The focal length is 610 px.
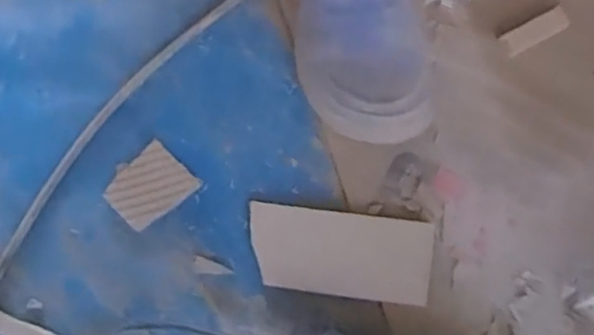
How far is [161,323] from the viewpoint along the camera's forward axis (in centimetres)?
53.1

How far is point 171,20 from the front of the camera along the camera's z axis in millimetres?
602

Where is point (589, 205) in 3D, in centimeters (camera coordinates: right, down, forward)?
(24.3, 3.2, 51.1)

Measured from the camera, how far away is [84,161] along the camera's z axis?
0.570m

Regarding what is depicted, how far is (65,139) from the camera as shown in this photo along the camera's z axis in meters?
0.579

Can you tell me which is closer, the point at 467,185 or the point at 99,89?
the point at 467,185

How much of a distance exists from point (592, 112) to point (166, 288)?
0.402 m

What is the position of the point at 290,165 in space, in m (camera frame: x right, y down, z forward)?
(-0.006, -0.002, 0.559)

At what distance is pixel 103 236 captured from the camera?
0.553 metres

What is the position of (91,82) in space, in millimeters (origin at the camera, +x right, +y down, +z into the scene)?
(-198, -82, 593)

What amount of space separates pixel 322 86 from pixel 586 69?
24.0cm

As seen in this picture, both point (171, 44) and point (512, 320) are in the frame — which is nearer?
point (512, 320)

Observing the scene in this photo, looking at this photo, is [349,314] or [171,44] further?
[171,44]

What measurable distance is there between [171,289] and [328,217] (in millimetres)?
151

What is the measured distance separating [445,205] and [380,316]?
0.111 metres

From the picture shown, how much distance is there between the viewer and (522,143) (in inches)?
21.13

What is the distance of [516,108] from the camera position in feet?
1.794

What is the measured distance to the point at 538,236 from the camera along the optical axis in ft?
1.685

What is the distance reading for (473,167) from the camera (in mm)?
540

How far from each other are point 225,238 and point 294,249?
0.064 meters

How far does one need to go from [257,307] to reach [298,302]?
3.6 centimetres
